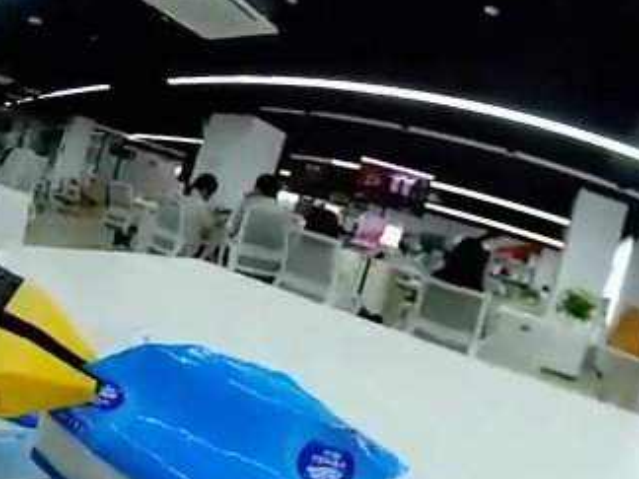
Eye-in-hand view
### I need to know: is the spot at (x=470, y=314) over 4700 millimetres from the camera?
No.

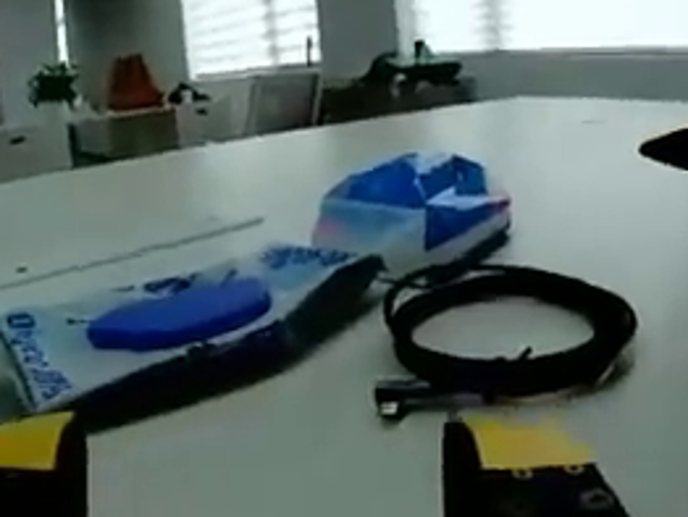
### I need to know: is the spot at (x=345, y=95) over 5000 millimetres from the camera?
No.

